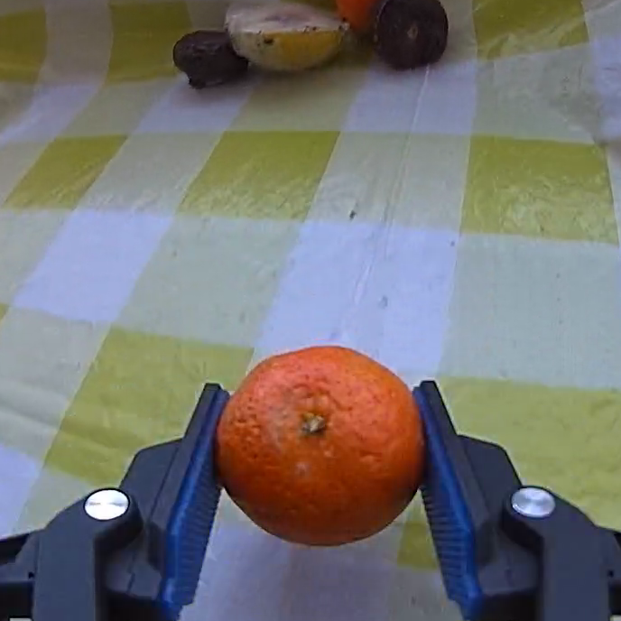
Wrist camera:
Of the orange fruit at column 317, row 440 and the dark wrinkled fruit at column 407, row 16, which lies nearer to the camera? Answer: The orange fruit
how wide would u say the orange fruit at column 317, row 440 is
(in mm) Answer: Approx. 38 millimetres
